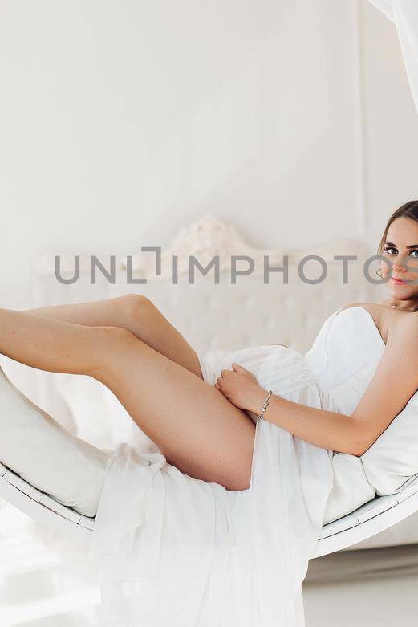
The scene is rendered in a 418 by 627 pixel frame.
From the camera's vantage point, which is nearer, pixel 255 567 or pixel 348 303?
pixel 255 567

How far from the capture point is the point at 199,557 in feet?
7.94

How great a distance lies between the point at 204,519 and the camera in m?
2.45

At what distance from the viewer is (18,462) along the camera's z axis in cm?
239

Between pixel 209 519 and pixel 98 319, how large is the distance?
2.13 feet

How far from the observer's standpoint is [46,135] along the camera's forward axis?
5748mm

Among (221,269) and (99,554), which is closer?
(99,554)

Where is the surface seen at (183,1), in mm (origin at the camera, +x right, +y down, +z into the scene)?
(-126, -1525, 5863)

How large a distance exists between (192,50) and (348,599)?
2.88m

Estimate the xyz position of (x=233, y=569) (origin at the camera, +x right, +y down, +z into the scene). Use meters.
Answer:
(0.05, 0.50, 2.41)

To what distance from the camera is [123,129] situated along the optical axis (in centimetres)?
582

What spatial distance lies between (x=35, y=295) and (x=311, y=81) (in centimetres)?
174

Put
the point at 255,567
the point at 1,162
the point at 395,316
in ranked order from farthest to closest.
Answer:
the point at 1,162, the point at 395,316, the point at 255,567

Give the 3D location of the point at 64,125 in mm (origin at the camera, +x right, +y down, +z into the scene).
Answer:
(-690, -898, 5767)

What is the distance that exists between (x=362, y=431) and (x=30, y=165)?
3533mm

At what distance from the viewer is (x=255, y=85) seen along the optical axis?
19.5 feet

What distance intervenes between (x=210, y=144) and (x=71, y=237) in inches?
32.2

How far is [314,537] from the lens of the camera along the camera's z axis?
96.1 inches

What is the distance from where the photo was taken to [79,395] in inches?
203

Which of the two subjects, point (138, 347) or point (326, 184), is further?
point (326, 184)

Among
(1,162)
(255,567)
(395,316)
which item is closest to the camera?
(255,567)

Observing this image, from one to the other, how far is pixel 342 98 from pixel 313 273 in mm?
919

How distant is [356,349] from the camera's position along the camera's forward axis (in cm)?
302
